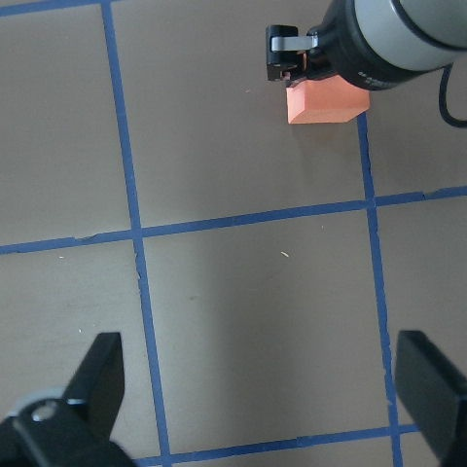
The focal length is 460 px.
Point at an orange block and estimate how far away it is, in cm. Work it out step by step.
Pixel: (327, 101)
Opposite edges: (287, 100), (369, 98)
Size in the image = sqrt((369 - 287)^2 + (100 - 98)^2) = 82 px
Actual size ≈ 7.4 cm
Depth = focal length * actual size / size in the image = 460 * 7.4 / 82 = 41.5 cm
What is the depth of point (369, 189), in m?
0.466
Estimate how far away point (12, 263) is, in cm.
46.9
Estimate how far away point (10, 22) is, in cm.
45.9
